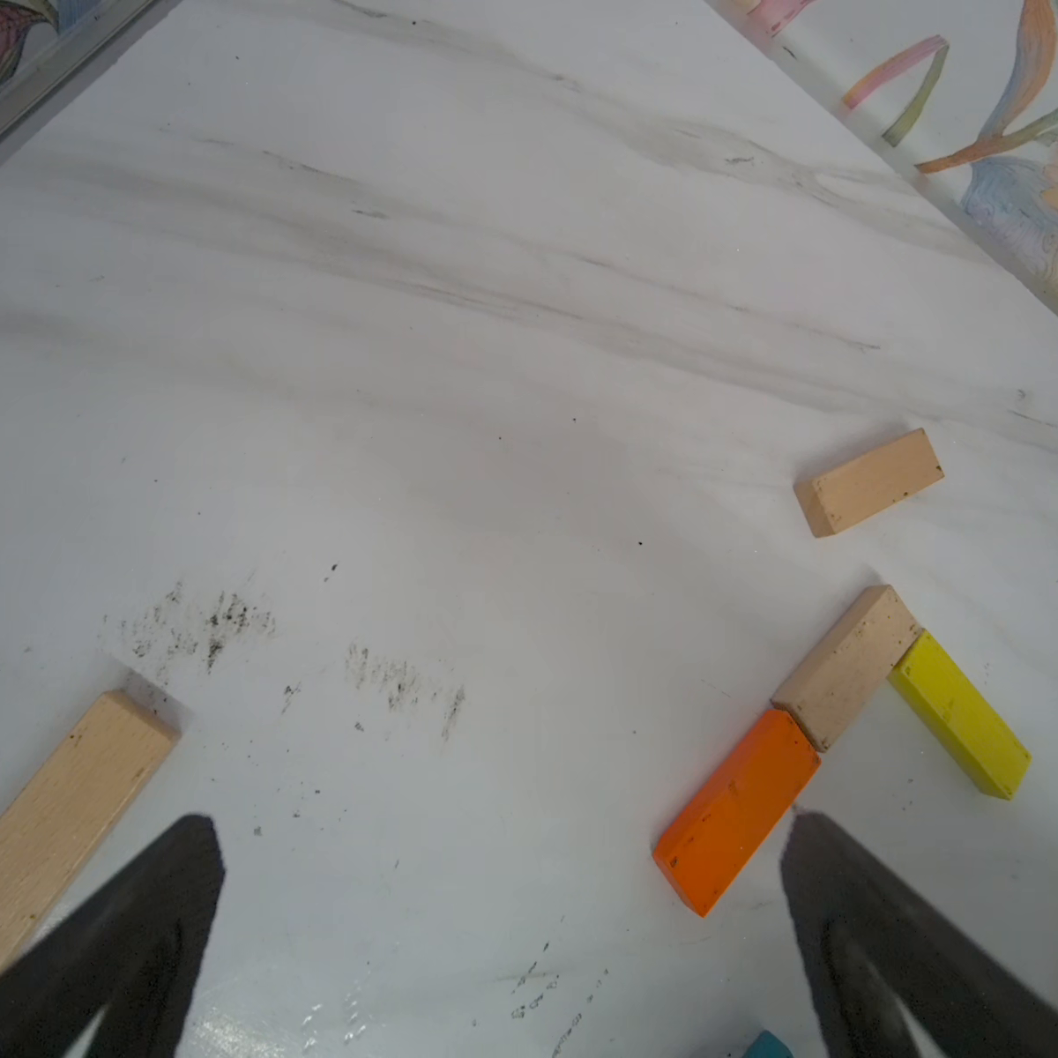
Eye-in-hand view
the orange block located at 710,843 span ... 88 millimetres
farther of the yellow block located at 927,677 and the orange block located at 710,843 ... the yellow block
the orange block located at 710,843 ↔ the yellow block located at 927,677 distance ... 147 millimetres
